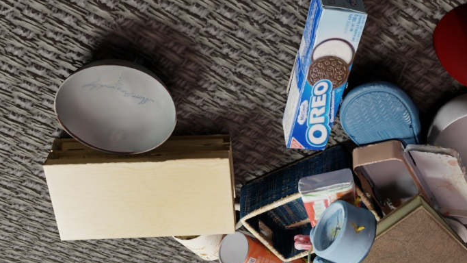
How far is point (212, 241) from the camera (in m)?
0.980
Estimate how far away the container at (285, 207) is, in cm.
98.6
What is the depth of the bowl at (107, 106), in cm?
80.0
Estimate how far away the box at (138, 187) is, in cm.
90.8
